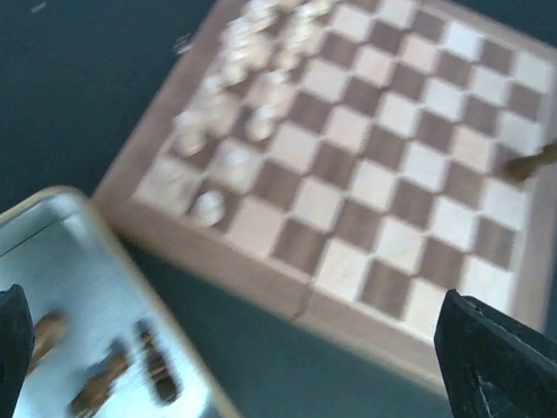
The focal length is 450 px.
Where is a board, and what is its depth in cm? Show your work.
Position in the image: (375, 205)
Endpoints: (174, 69), (555, 247)
Size in pixels = sqrt((555 - 174)^2 + (247 - 69)^2) = 421 px
Physical size ≈ 28.8 cm
Depth = focal length * physical size / size in pixels = 450 * 28.8 / 421 = 30.8 cm
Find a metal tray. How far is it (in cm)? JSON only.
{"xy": [49, 246], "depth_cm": 28.0}
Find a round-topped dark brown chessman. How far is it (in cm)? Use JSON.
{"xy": [49, 331], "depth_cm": 24.7}
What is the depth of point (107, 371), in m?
0.247
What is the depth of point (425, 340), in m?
0.262
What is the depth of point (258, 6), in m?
0.333
